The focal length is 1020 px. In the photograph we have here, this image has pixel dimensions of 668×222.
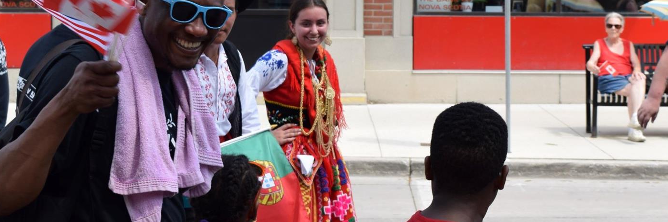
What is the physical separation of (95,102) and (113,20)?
0.18 metres

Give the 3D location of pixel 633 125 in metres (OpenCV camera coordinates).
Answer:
(3.08, 0.15, 10.48)

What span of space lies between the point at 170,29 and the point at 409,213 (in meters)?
5.48

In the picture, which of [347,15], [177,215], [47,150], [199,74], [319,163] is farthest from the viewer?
[347,15]

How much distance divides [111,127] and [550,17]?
11679 millimetres

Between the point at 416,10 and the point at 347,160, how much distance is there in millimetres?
4742

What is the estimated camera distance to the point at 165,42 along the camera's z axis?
2.43 meters

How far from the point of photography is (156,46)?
2452mm

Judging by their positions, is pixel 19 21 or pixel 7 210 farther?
pixel 19 21

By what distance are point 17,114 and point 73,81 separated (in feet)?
1.18

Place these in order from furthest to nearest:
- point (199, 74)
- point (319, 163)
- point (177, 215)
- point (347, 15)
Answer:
point (347, 15) > point (319, 163) > point (199, 74) > point (177, 215)

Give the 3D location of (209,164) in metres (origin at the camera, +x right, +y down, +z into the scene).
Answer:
(-0.34, 0.15, 2.82)

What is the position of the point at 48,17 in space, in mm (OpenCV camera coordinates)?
(-3740, -1223, 13466)

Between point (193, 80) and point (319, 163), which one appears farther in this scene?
point (319, 163)

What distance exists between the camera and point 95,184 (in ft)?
7.82

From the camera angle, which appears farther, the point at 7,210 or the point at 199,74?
the point at 199,74

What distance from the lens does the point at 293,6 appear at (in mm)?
5255

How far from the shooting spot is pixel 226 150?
13.4 ft

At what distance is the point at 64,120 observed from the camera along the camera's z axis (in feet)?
7.14

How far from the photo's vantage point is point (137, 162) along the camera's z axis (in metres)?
2.36

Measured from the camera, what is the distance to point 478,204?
8.16ft

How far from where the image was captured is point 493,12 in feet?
44.4

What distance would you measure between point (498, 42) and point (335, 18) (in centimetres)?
217
